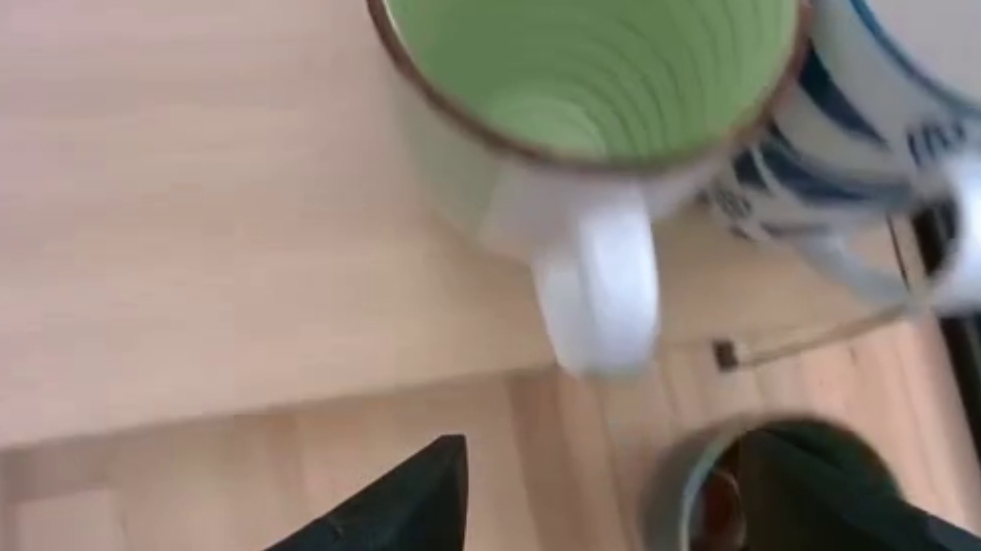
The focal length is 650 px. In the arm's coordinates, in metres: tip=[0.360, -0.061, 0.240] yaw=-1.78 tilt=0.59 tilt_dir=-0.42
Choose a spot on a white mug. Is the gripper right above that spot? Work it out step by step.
White mug: at (955, 73)
Going straight down, the gripper lands at: (503, 478)
Error right in the image ≈ 0.071 m
Error up in the image ≈ 0.076 m
Image right, in the arm's axes = (cos(yaw), sin(yaw)) = (cos(-1.78), sin(-1.78)) = (-0.208, -0.978)
Image up, in the arm's axes = (-sin(yaw), cos(yaw)) = (0.978, -0.208)
Move = error right · image right + error up · image up = 0.071 · (-0.208, -0.978) + 0.076 · (0.978, -0.208) = (0.060, -0.085) m
Goal = tip + move = (0.360, -0.061) + (0.060, -0.085) = (0.420, -0.146) m
Distance to move = √(0.060² + (-0.085)²) = 0.104 m
Lined up (within 0.02 m)? 0.104 ≥ 0.02, so no
